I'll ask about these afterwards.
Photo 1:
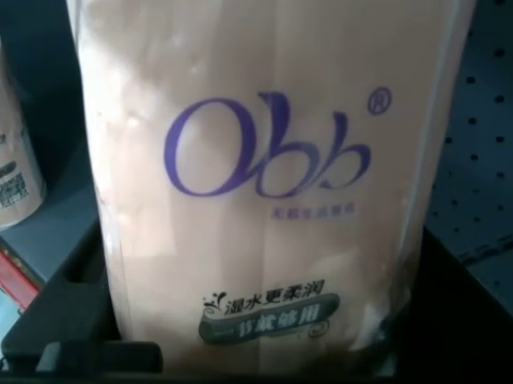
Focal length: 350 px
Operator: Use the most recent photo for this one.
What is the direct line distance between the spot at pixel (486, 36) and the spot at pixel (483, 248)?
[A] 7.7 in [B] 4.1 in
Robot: A
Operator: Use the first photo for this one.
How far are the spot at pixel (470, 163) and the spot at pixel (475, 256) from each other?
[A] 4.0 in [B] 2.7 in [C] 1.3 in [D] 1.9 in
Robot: A
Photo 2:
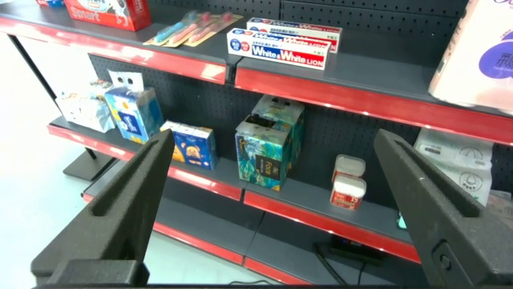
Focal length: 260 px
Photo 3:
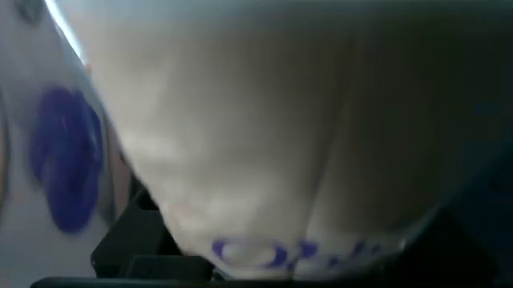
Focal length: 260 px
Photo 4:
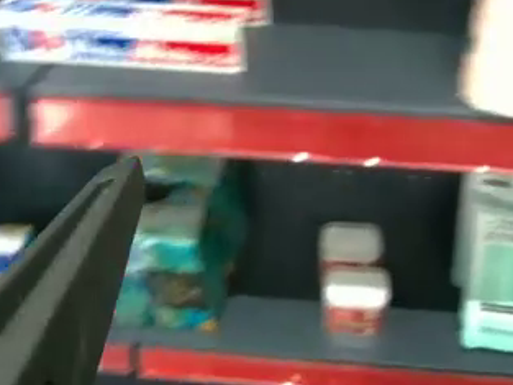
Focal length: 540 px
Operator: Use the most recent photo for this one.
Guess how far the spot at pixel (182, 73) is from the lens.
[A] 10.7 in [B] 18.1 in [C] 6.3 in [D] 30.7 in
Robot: B
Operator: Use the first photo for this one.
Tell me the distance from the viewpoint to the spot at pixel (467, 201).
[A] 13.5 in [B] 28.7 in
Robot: A
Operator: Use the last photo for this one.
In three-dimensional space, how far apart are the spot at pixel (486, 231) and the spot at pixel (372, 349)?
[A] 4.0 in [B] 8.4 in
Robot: B
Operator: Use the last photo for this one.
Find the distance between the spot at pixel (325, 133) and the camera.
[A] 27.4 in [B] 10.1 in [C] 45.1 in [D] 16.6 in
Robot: D
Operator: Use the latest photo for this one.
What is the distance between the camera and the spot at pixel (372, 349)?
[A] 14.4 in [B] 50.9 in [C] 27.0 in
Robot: C
